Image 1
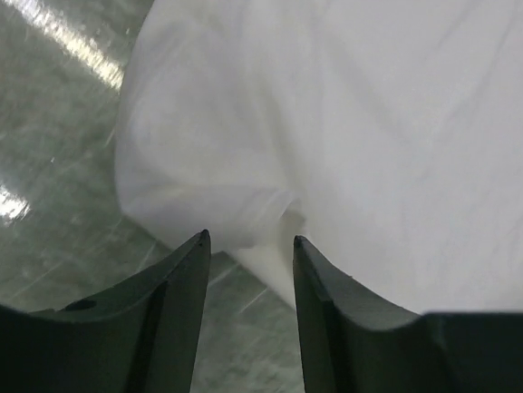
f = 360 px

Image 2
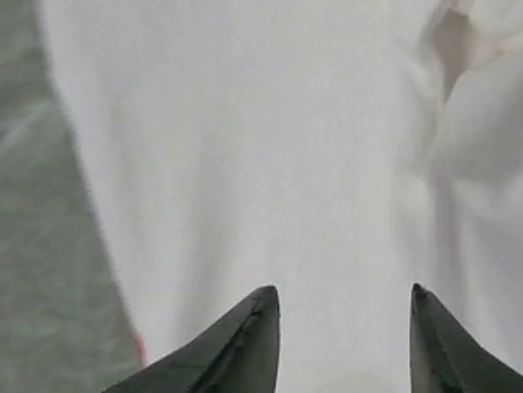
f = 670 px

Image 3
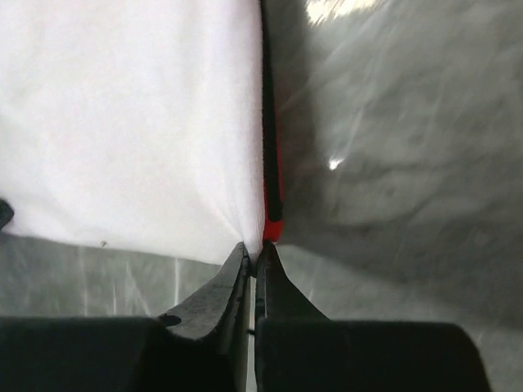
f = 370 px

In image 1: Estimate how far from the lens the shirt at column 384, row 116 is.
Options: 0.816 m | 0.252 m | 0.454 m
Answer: 0.252 m
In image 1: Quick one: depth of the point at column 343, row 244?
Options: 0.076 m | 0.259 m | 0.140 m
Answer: 0.259 m
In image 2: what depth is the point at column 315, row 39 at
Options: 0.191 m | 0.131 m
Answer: 0.191 m
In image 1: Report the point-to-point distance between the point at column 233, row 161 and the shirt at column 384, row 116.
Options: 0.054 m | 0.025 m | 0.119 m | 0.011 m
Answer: 0.119 m
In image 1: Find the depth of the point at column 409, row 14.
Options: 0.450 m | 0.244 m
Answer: 0.244 m
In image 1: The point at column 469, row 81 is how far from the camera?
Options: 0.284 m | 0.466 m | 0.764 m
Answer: 0.284 m
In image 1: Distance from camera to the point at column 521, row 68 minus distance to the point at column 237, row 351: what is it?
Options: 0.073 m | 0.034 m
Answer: 0.073 m
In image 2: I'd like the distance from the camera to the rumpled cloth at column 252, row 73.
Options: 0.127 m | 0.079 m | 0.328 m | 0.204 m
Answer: 0.204 m
